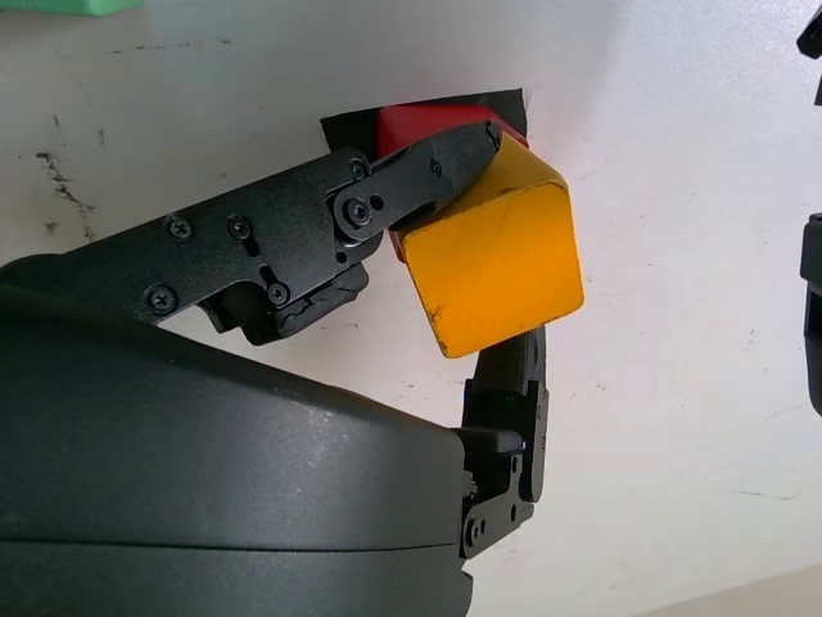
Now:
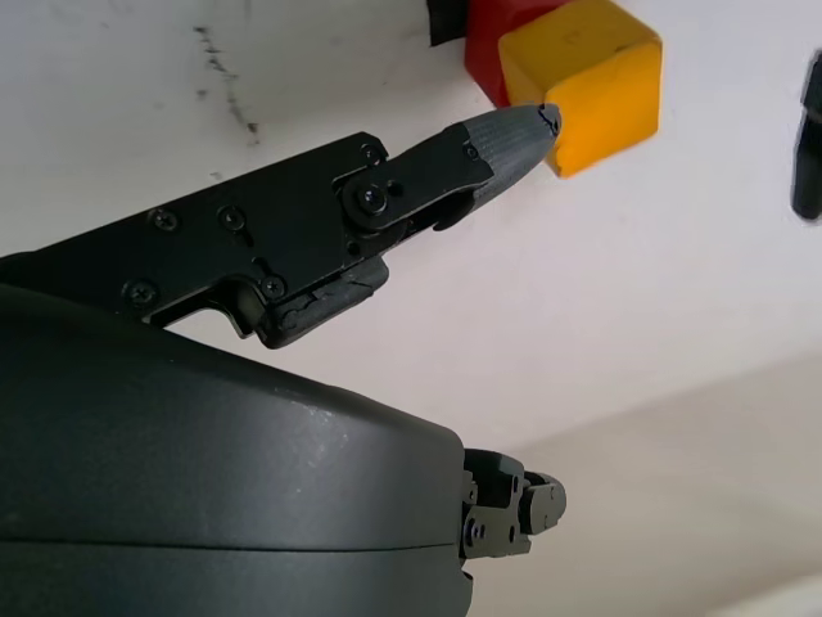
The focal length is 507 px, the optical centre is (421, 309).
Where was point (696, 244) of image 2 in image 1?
[690, 418]
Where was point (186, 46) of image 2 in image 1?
[26, 172]
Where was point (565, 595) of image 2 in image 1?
out of view
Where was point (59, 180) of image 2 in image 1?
out of view
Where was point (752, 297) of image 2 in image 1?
[769, 481]
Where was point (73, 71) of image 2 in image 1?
out of view
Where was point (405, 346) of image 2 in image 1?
hidden
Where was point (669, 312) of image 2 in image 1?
[668, 496]
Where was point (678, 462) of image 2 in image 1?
out of view
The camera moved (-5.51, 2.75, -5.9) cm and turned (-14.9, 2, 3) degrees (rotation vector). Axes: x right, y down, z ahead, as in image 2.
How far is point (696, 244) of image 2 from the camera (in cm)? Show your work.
Same point in image 1: (690, 418)
Lens distortion: small
Without the rotation = (690, 418) rotated by (14.9, -2, -3) degrees = (665, 271)
Parallax in x = 665 - 696 = -31 px
Pixels from centre = 665 - 421 = 244 px
Depth = (focal length * move right - pixels from centre * move ahead) / parallax = (507 * (-5.51) - 244 * (-5.9)) / (-31) = (-2793.57 - (-1439.6)) / (-31) = -1353.97 / (-31) = 43.7 cm
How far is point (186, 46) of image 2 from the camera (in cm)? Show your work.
Same point in image 1: (26, 172)
Lens distortion: small
Without the rotation = (26, 172) rotated by (14.9, -2, -3) degrees = (-61, 35)
Parallax in x = -61 - 186 = -247 px
Pixels from centre = -61 - 421 = -482 px
Depth = (focal length * move right - pixels from centre * move ahead) / parallax = (507 * (-5.51) - (-482) * (-5.9)) / (-247) = (-2793.57 - 2843.8) / (-247) = -5637.37 / (-247) = 22.8 cm
